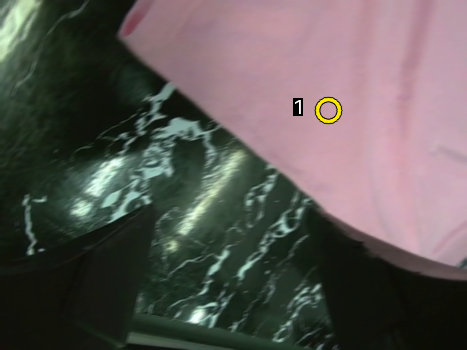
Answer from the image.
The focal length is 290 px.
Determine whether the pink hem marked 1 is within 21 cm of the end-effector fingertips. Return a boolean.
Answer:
true
